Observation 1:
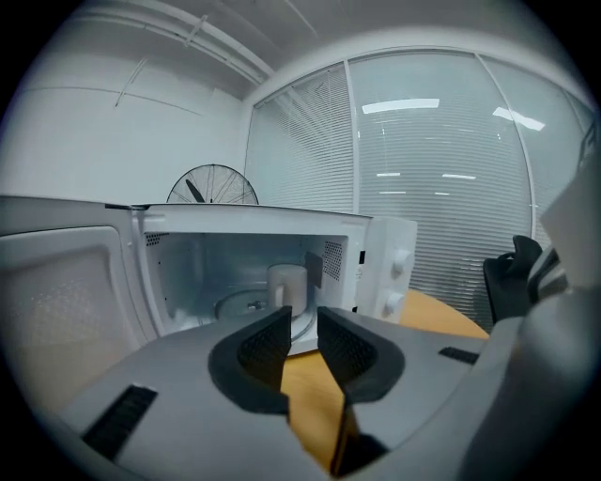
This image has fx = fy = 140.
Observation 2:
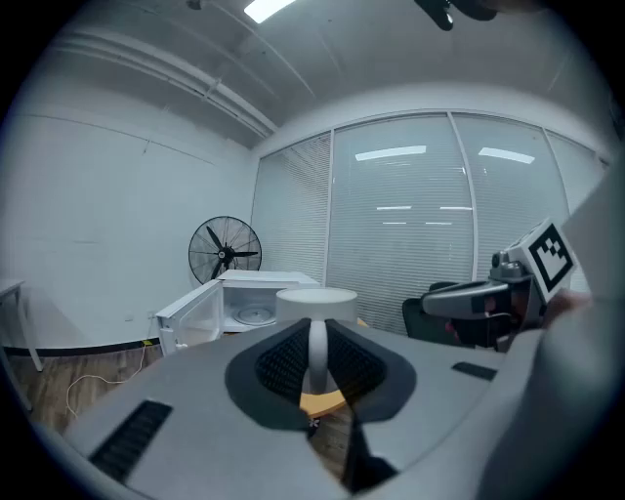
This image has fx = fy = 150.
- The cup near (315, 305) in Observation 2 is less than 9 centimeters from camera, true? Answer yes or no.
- No.
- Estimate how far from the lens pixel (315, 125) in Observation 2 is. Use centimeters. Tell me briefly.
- It's roughly 134.3 centimeters from the lens.
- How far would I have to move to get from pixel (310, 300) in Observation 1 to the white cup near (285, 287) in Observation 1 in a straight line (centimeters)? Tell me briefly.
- Straight line: 11.0 centimeters.
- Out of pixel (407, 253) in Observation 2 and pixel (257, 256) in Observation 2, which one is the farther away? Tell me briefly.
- Pixel (257, 256) in Observation 2 is further away.
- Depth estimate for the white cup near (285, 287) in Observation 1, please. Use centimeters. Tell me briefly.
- Approximately 24.3 centimeters.
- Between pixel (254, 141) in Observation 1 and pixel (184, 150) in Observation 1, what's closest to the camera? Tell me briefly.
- Should be pixel (184, 150) in Observation 1.
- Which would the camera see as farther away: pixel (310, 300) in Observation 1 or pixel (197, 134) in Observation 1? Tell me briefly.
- Pixel (197, 134) in Observation 1 is farther.
